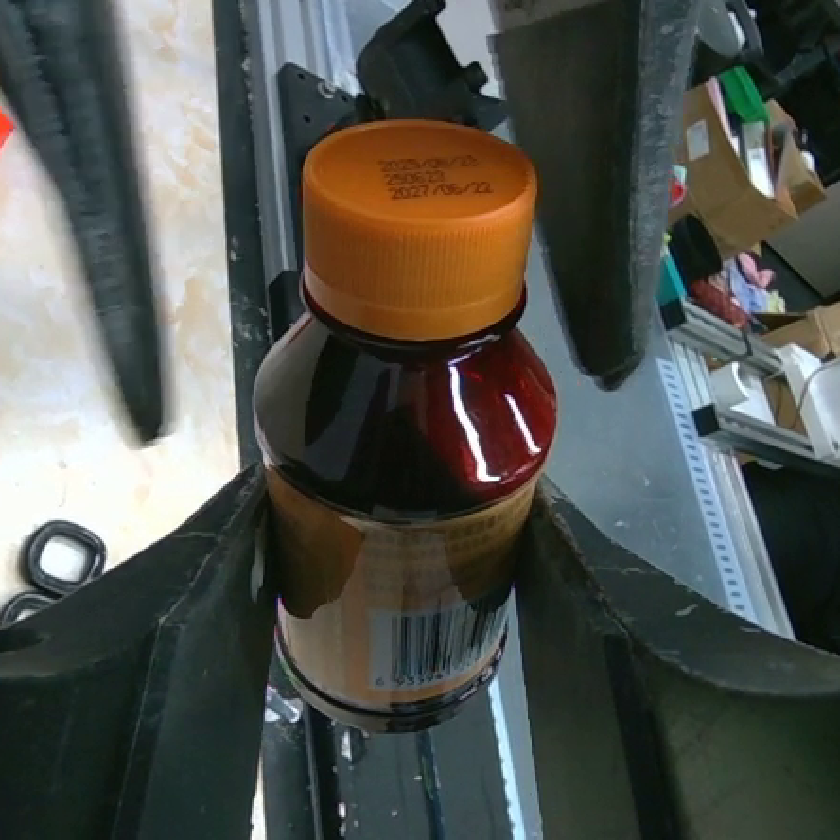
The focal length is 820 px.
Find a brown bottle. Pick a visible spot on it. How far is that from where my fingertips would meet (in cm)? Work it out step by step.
Where the fingertips would meet: at (393, 492), depth ≈ 14.9 cm
Brown bottle: at (405, 405), depth ≈ 10.3 cm
Forward = object depth − fingertip depth = 10.3 − 14.9 = -4.6 cm
Right of the fingertips ≈ 0.2 cm
Down from the fingertips ≈ -1.7 cm
Distance = √(forward² + right² + down²) = √((-4.6)² + 0.2² + (-1.7)²) = 4.9 cm
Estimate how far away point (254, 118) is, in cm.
55.0
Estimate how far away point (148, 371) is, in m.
0.098
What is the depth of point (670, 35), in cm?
9.3
